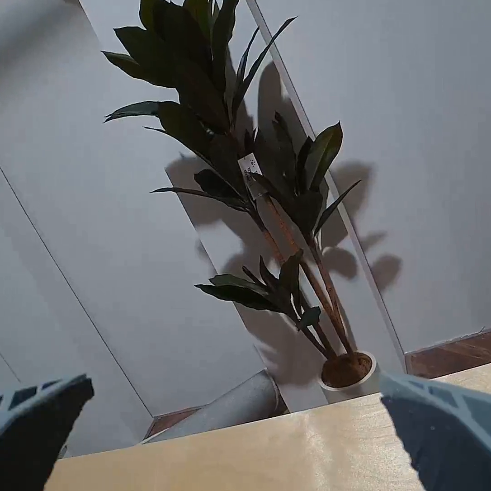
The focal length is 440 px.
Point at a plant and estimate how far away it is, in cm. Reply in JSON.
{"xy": [179, 48], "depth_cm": 106.7}
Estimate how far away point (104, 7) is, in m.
1.355
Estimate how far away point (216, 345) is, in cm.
198.7
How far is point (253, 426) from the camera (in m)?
0.624
